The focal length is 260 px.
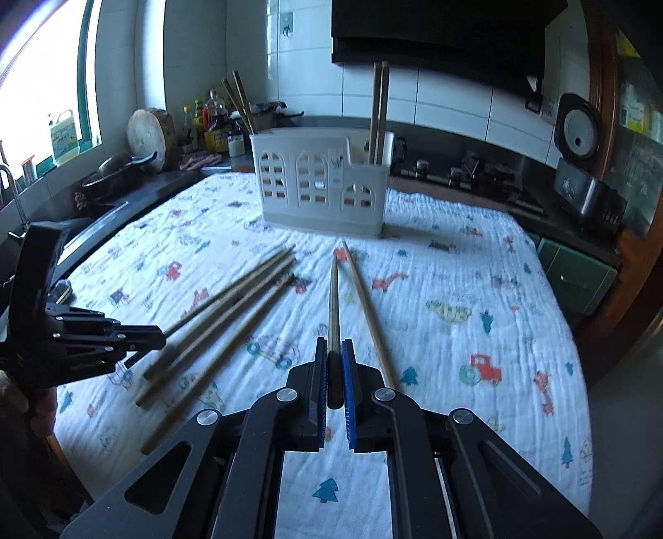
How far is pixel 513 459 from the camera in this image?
4.0 cm

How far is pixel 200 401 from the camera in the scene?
0.169 m

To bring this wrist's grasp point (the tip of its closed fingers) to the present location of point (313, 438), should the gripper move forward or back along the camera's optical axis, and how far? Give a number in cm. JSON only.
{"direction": "back", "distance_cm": 6.9}

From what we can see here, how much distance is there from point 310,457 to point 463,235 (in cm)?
38.2

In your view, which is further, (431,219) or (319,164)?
(431,219)

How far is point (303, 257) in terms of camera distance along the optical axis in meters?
0.313

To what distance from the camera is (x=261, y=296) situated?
262 mm

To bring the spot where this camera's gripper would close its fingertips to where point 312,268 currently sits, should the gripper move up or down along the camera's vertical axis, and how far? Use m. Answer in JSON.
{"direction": "up", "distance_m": 0.053}

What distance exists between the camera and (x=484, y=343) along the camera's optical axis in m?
0.214

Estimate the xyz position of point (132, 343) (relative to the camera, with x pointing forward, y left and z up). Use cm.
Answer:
(16.3, 16.6, -5.1)

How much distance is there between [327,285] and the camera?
0.276 m

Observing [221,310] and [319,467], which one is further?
[221,310]

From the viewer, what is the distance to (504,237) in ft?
1.252

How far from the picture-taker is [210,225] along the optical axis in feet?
1.286

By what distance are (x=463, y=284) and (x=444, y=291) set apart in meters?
0.036

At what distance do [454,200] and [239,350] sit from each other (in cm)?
53.1

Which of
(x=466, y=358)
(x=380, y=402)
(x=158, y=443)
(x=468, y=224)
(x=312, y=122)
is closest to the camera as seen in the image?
(x=380, y=402)

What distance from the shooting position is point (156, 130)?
2.127 feet

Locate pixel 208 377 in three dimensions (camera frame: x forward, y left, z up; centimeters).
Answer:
(18.6, 10.2, -8.0)

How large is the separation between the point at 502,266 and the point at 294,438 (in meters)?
0.371

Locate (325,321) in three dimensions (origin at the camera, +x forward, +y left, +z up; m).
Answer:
(0.237, 0.005, -0.037)

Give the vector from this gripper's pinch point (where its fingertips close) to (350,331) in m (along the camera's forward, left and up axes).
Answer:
(0.100, -0.017, -0.008)

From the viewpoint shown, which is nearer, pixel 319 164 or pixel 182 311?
pixel 182 311

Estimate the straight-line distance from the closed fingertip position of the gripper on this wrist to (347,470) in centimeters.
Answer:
9.0

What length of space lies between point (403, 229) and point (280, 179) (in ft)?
0.650

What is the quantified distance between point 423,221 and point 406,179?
11.42 inches

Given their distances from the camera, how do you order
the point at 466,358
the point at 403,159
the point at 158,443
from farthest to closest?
1. the point at 403,159
2. the point at 466,358
3. the point at 158,443
